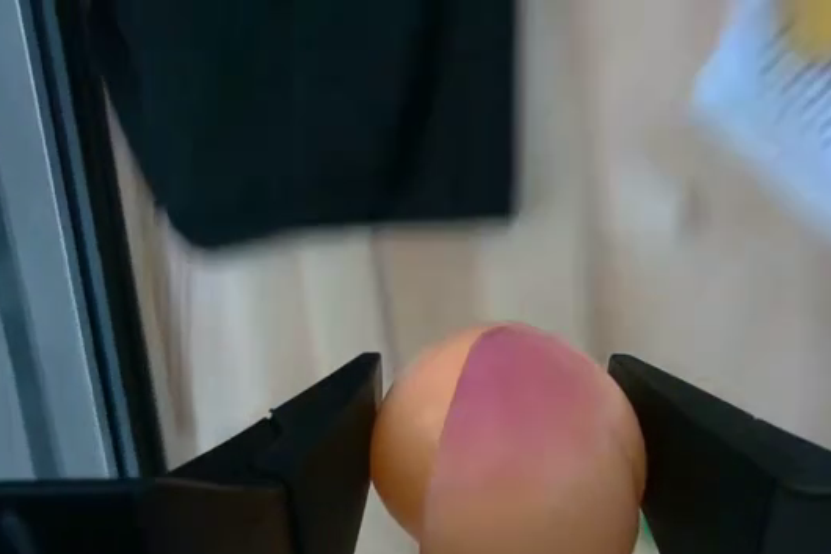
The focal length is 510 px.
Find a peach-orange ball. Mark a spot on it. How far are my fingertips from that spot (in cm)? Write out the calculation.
Where the fingertips would meet: pixel (495, 376), depth: about 11.0 cm
Peach-orange ball: pixel (508, 448), depth: about 8.0 cm
Forward = object depth - fingertip depth = 8.0 - 11.0 = -3.0 cm
Right of the fingertips: about -0.1 cm
Down from the fingertips: about 0.6 cm
Total distance = sqrt(forward^2 + right^2 + down^2) = sqrt((-3.0)^2 + (-0.1)^2 + 0.6^2) = 3.1 cm
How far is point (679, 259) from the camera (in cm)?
24.6
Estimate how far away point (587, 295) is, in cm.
26.8
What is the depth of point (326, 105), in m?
0.279
